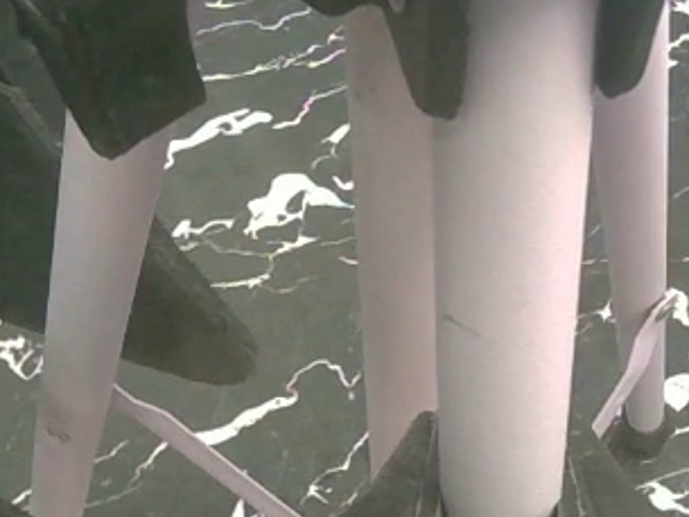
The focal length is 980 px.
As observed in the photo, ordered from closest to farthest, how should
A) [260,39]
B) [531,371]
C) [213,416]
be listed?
[531,371] < [213,416] < [260,39]

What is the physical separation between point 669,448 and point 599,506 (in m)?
0.288

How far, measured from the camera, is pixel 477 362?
0.315 feet

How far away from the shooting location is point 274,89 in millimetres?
486

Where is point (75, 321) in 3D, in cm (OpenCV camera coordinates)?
(-4.4, 1.1, 17.5)

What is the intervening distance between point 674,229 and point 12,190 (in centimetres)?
31.4

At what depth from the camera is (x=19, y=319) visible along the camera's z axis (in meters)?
0.215

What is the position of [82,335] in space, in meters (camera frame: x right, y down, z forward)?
(-0.044, 0.013, 0.177)

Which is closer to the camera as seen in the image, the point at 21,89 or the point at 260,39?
the point at 21,89

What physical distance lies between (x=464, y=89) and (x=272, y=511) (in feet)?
0.962

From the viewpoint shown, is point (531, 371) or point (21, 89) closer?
point (531, 371)

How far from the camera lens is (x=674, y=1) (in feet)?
1.701

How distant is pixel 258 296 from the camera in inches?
16.30

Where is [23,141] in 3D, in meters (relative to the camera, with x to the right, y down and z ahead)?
(-0.054, -0.020, 0.181)

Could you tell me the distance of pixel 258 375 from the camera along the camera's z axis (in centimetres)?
39.1

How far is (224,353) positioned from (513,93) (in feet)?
0.473

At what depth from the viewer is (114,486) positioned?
0.367m

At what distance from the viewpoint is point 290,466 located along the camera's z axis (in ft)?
1.208

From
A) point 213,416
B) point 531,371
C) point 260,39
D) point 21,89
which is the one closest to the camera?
point 531,371

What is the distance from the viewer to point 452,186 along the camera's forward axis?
0.088 meters

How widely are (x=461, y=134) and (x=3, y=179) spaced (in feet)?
0.411
